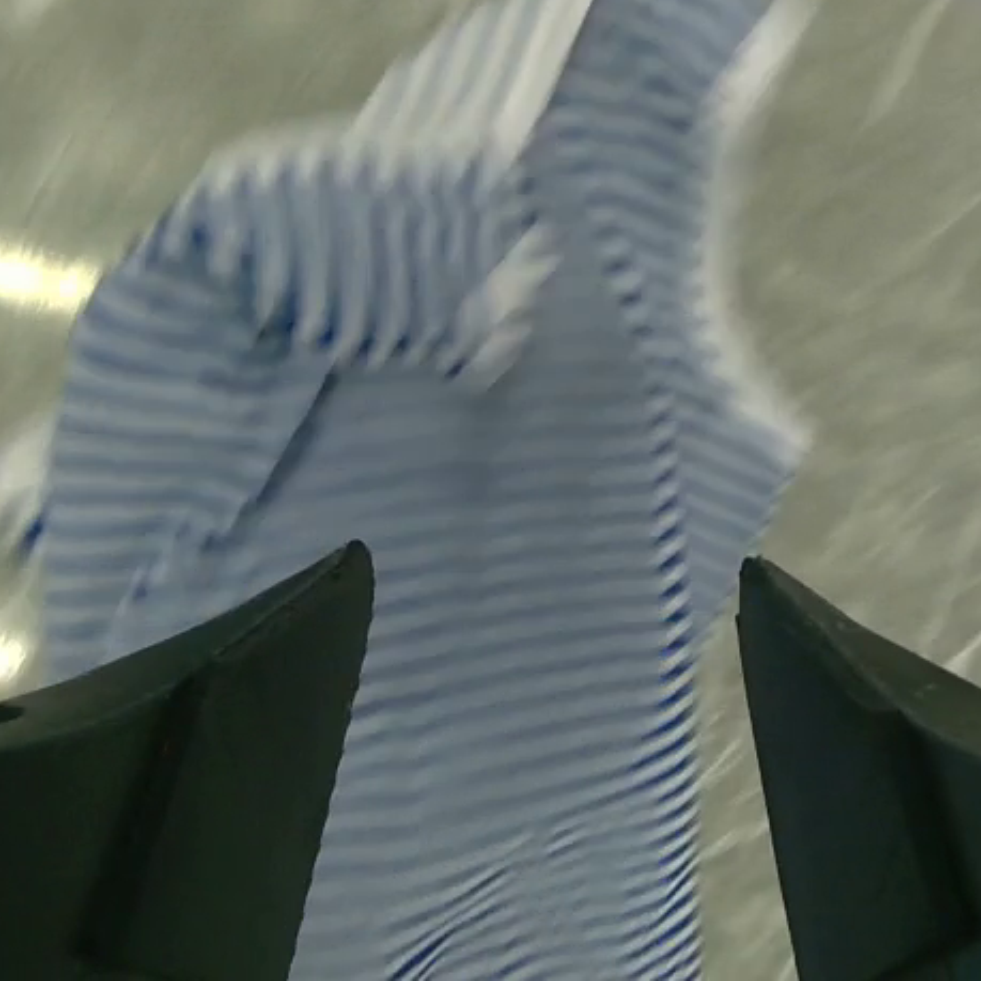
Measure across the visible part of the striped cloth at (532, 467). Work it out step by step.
True size ≈ 24.6 cm
Endpoints: (51, 463), (792, 470)
Size in the image = √((792 − 51)² + (470 − 463)²) = 741 px
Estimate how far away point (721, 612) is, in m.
0.324
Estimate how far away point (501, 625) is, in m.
0.283
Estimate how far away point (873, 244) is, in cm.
32.6
